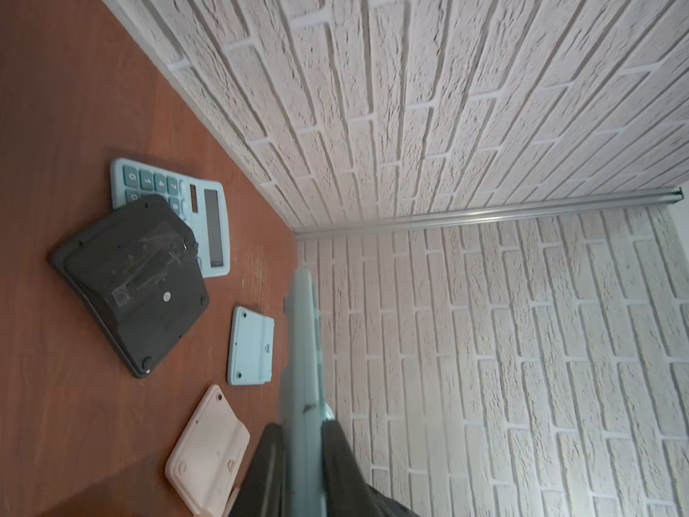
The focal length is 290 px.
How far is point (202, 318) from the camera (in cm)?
41.0
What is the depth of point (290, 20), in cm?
34.2
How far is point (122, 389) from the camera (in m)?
0.282
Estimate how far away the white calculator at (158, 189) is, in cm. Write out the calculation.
Actual size ≈ 16.1 cm
Edge pixels: (117, 158), (229, 244)
Size in the image = √((229 - 117)² + (244 - 158)²) = 141 px
Depth = focal length · actual size / size in the image = 290 · 16.1 / 141 = 33.1 cm
